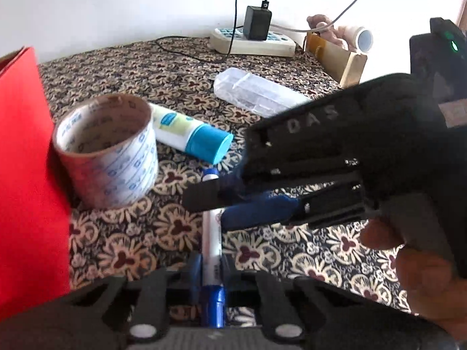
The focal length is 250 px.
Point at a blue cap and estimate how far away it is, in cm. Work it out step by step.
Position in the image: (209, 143)
Edges: (190, 136), (227, 151)
Apparent size = sqrt((227 - 190)^2 + (151 - 136)^2) = 40 px
True size ≈ 3.6 cm
Depth = focal length * true size / apparent size = 250 * 3.6 / 40 = 22.5 cm
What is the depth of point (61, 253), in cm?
14.3
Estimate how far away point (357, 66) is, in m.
0.39
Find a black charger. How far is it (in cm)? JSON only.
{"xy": [258, 18], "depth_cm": 34.9}
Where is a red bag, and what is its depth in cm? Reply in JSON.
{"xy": [4, 203], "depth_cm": 8.1}
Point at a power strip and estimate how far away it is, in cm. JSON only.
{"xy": [278, 44], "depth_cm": 40.3}
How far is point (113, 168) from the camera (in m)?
0.16
